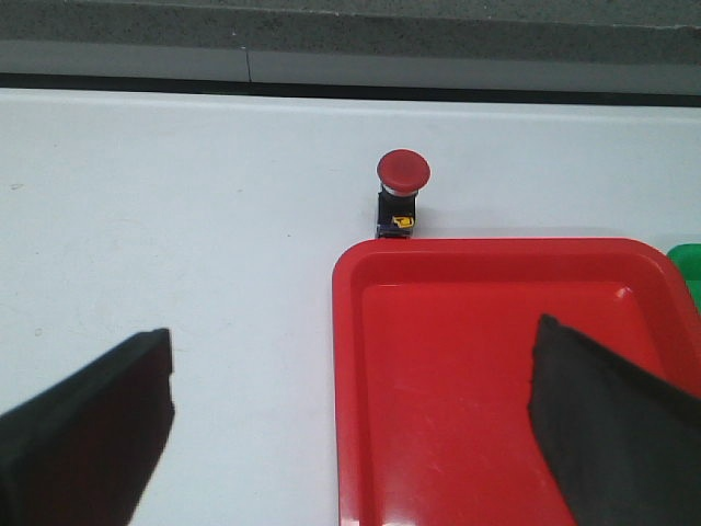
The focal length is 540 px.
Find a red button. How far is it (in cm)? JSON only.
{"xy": [402, 169], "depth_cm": 39.4}
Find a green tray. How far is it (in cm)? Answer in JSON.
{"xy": [685, 256], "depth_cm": 42.7}
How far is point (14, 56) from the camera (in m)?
0.492
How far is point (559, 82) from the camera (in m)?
0.539
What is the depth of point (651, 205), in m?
0.485
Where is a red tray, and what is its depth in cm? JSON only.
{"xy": [436, 317], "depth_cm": 41.1}
